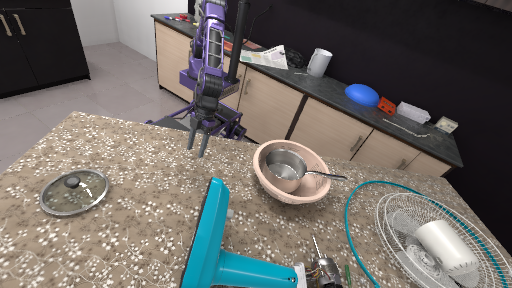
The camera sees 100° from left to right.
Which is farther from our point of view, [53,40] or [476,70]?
[53,40]

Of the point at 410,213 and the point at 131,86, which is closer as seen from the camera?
the point at 410,213

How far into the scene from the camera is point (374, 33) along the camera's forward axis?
1.661 metres

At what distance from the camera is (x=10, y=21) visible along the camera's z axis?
1691 mm

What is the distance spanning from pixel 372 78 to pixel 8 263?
2207 millimetres

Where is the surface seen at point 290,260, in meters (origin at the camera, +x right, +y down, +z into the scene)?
(0.114, 0.384, 0.713)

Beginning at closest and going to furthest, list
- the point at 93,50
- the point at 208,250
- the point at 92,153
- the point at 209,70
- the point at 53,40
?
the point at 208,250 → the point at 209,70 → the point at 92,153 → the point at 53,40 → the point at 93,50

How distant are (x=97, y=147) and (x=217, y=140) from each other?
48.6 cm

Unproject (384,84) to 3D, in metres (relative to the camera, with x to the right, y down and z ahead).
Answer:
(1.062, -0.492, 1.788)

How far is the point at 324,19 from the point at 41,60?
253.6 cm

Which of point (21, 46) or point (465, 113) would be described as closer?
point (465, 113)

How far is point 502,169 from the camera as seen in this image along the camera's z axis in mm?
1657

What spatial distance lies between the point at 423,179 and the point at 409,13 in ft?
3.781

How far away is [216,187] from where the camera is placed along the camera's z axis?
557 millimetres

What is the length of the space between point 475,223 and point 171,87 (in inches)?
105.39

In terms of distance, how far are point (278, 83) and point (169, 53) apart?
1246 millimetres

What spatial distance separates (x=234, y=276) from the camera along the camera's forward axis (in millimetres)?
561

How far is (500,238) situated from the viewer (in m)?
1.893

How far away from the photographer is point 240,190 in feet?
2.862

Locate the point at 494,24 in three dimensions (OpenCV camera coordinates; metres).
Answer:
(1.475, -0.739, 1.338)

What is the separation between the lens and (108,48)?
3066mm

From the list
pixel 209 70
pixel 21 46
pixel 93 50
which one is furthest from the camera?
pixel 93 50

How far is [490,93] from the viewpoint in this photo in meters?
1.492
